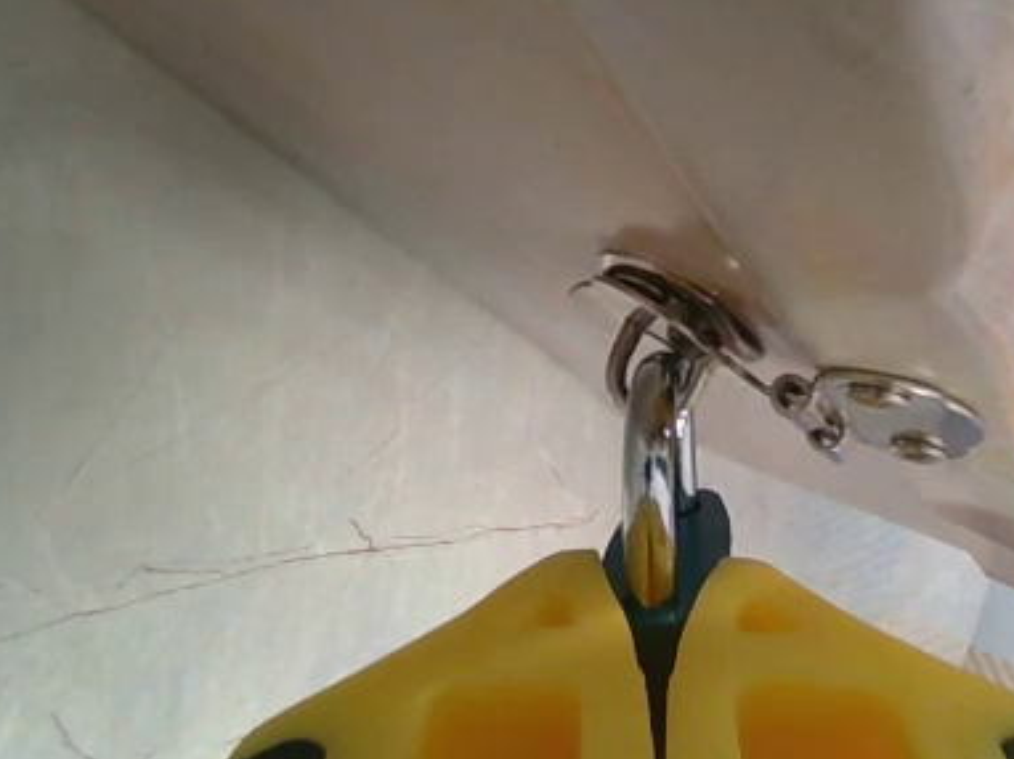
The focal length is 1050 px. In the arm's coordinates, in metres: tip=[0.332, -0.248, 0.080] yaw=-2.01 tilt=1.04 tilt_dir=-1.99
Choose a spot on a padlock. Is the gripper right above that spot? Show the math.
Padlock: pixel (672, 555)
Spot straight below the gripper: (214, 427)
Error right in the picture ≈ -0.002 m
Error up in the picture ≈ 0.010 m (measured in the arm's xy plane; from this camera angle, the point appears below the landing spot)
Picture right, in the arm's axes = (cos(yaw), sin(yaw)) = (cos(-2.01), sin(-2.01)) = (-0.425, -0.905)
Picture up, in the arm's axes = (-sin(yaw), cos(yaw)) = (0.905, -0.425)
Move = error right × picture right + error up × picture up = -0.002 × (-0.425, -0.905) + 0.010 × (0.905, -0.425) = (0.010, -0.002) m
New position = tip + move = (0.332, -0.248) + (0.010, -0.002) = (0.342, -0.250) m
Length of the move = √(0.010² + (-0.002)²) = 0.010 m
Lined up (within 0.02 m)? 0.010 < 0.02, so yes
